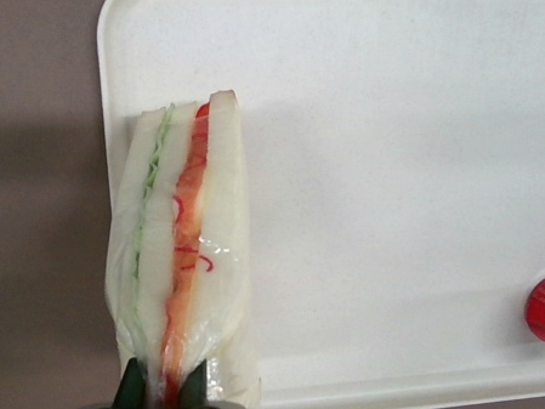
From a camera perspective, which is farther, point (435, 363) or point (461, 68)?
point (435, 363)

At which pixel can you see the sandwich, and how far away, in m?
(181, 246), 0.151 m

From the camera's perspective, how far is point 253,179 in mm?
273

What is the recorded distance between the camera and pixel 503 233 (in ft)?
1.042

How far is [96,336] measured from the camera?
0.903 ft

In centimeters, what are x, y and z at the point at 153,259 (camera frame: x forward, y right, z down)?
(14.9, -3.8, 1.8)

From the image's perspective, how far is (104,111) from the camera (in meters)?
0.245

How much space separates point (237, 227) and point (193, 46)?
0.431 ft

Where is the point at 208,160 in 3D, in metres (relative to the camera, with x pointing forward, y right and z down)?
(0.173, -0.024, -0.016)

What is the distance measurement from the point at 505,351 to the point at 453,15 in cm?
22.9

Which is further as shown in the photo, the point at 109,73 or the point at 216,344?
the point at 109,73

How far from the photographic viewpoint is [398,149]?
28.8 cm

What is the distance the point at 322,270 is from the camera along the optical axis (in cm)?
29.6

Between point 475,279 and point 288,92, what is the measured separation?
0.582 ft

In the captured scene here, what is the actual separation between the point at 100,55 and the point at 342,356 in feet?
0.774

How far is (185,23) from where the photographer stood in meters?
0.245

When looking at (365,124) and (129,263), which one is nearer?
(129,263)

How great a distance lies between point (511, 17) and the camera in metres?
0.284
